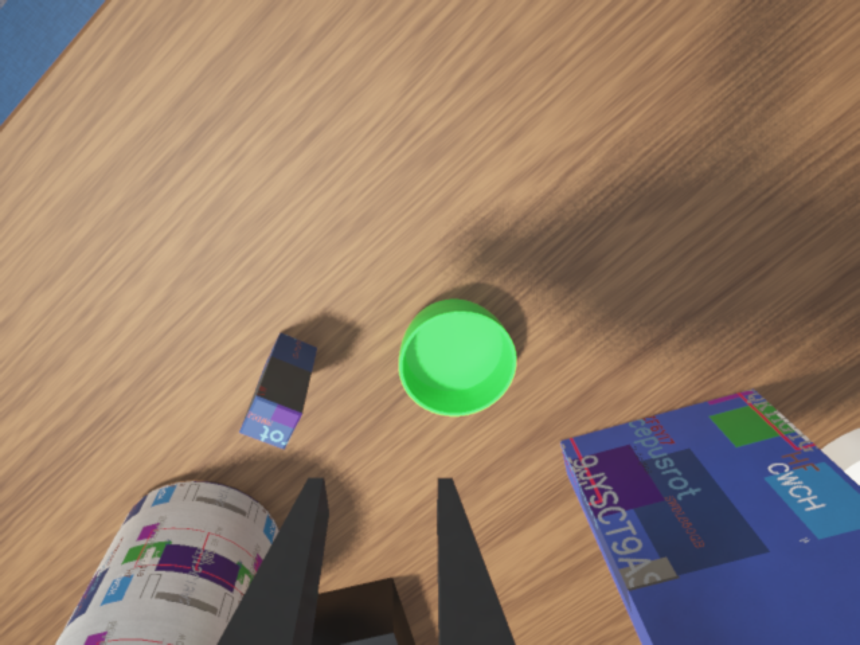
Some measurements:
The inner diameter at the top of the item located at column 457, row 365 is 0.045 m.
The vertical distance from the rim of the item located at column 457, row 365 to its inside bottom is 0.016 m.
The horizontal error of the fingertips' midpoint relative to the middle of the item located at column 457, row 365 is 0.036 m.
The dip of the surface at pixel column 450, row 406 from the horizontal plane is 86 degrees.
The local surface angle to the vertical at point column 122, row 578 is 0 degrees.
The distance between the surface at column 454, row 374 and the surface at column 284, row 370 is 0.074 m.
